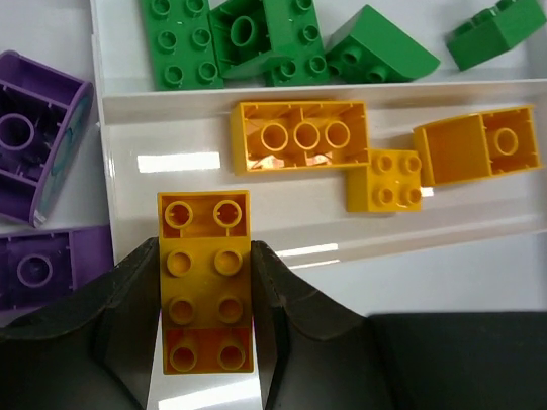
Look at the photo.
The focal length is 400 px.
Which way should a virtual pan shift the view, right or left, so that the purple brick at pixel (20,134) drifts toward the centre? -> left
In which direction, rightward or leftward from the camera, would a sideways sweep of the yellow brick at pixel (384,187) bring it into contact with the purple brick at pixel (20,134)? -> leftward
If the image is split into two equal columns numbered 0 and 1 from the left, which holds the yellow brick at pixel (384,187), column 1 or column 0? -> column 1
